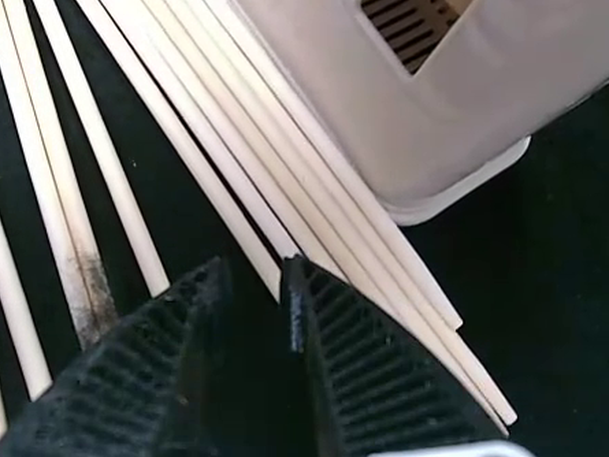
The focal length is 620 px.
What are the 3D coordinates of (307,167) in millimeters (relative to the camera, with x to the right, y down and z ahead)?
(1, -18, 188)

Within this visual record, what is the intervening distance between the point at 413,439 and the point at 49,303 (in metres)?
0.112

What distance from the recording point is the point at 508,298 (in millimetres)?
193

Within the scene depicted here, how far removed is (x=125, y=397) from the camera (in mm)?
95

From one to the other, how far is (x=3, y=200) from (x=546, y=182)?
0.546 feet

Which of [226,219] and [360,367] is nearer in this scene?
[360,367]

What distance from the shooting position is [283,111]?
19.1cm

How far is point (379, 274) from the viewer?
0.601ft

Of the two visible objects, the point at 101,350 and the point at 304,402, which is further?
the point at 304,402

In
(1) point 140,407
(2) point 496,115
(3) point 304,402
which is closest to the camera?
(1) point 140,407

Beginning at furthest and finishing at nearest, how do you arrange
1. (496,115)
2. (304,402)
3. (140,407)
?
(304,402) > (496,115) > (140,407)

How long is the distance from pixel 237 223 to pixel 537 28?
9.8 centimetres

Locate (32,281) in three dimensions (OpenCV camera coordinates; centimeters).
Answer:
(-7.2, 1.4, 16.4)

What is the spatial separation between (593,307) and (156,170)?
140mm

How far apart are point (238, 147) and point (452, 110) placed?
0.230ft

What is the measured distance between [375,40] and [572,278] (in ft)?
0.341

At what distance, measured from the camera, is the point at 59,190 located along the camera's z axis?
0.172m

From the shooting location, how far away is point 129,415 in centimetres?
9.1

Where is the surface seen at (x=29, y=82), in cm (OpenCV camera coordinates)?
(-8.0, -4.2, 17.7)

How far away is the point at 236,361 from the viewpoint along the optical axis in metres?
0.170

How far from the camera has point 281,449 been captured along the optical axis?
0.167 meters

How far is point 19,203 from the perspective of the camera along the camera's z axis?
169 mm

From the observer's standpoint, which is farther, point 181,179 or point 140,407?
point 181,179
